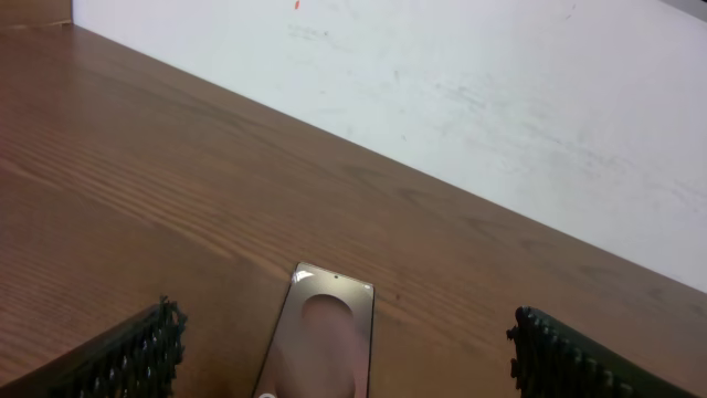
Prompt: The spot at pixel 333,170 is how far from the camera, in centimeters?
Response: 50.3

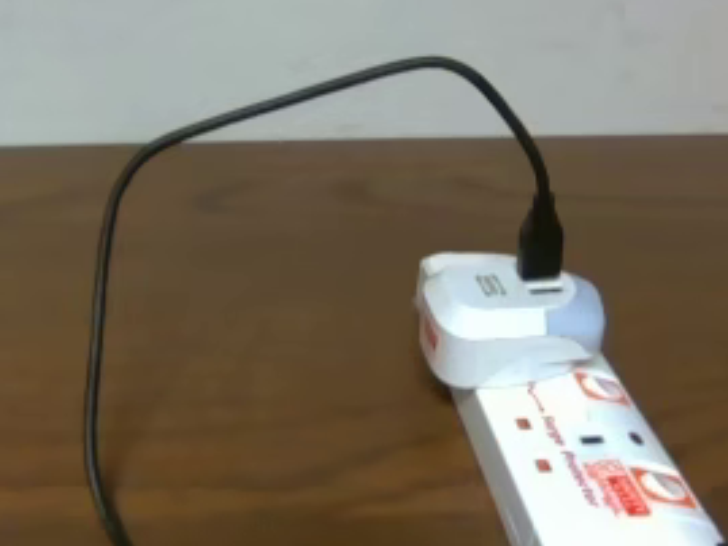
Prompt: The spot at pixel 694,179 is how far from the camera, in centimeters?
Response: 58.0

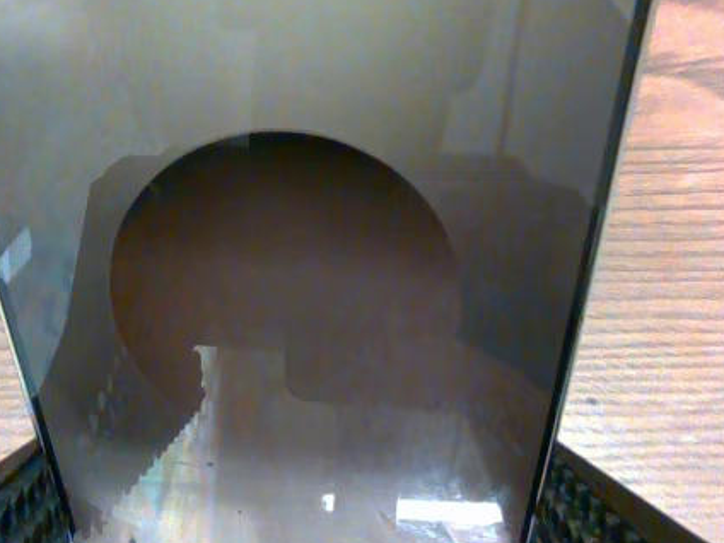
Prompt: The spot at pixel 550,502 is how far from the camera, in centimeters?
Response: 8.5

